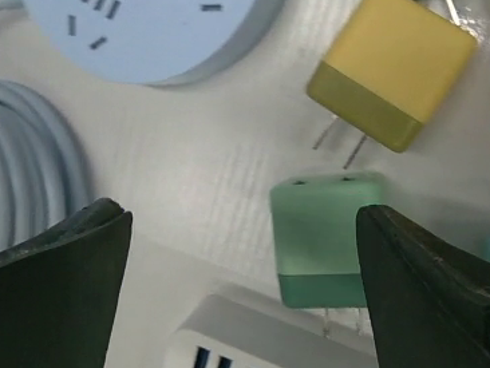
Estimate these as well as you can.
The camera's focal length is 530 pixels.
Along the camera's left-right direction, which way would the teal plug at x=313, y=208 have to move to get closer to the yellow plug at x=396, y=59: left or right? right
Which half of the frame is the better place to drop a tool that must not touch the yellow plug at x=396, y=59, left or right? left
